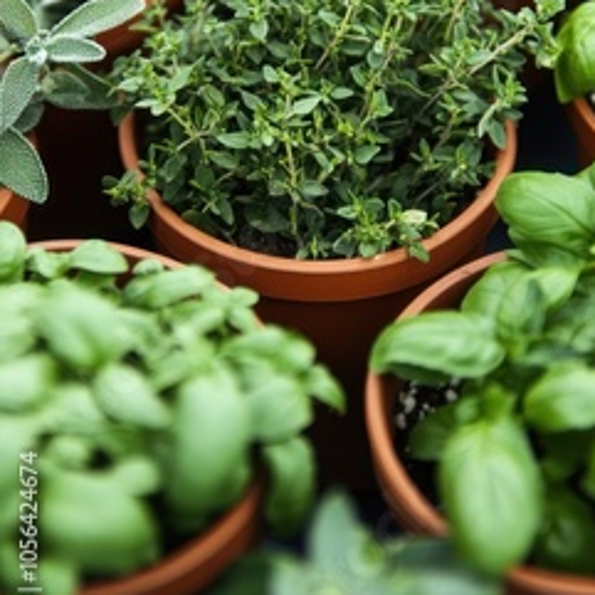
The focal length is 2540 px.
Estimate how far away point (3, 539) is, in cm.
72.4
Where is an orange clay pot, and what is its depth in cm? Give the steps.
Position in the image: (332, 297)
Edge pixels: (154, 238), (391, 317)
Apparent size = sqrt((391 - 154)^2 + (317 - 238)^2) = 250 px
True size ≈ 8.5 cm
Depth = focal length * true size / apparent size = 2540 * 8.5 / 250 = 86.4 cm
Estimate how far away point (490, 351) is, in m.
0.775
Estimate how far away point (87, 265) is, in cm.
79.7
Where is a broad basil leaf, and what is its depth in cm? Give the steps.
Position in the image: (492, 495)
Edge pixels: (485, 423), (497, 574)
Apparent size = sqrt((497 - 485)^2 + (574 - 423)^2) = 151 px
True size ≈ 4.3 cm
Depth = focal length * true size / apparent size = 2540 * 4.3 / 151 = 72.3 cm
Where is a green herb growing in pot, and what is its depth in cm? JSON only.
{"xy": [332, 77], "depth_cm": 86.9}
